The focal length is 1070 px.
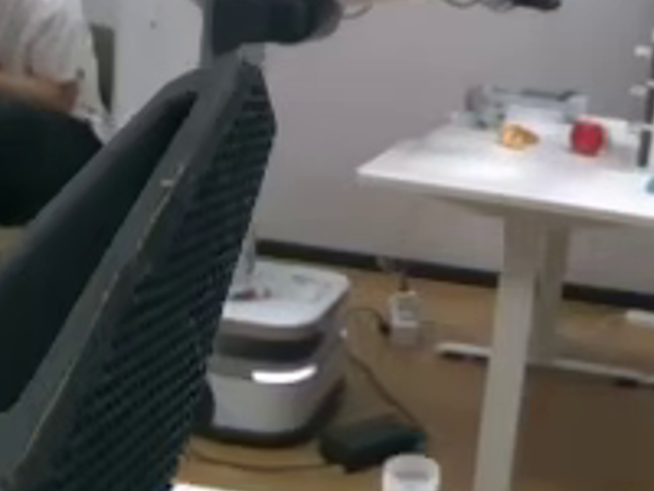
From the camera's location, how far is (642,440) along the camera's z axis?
257.6cm

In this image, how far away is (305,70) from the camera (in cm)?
363.7

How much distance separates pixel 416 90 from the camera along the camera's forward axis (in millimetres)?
3543

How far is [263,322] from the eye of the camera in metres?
2.43

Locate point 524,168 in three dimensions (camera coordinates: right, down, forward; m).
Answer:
(0.395, -0.152, 2.106)

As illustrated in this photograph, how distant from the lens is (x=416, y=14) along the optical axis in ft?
11.38

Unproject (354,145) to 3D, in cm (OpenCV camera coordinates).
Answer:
(10.5, -33.9, 367.1)

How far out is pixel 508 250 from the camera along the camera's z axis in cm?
194.1

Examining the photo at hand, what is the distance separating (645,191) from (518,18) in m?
1.50

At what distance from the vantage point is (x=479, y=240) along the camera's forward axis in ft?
12.00

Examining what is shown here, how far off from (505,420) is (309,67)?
6.206 ft

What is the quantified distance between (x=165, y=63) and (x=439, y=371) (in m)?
1.11

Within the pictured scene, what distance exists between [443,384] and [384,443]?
1.576 feet

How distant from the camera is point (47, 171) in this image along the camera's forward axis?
9.525ft

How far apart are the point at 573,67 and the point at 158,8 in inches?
58.51

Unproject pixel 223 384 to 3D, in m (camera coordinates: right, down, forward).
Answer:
(-0.203, 0.295, 2.466)

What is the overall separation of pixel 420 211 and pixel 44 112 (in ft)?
4.39

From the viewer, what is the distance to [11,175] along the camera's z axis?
289.4 centimetres
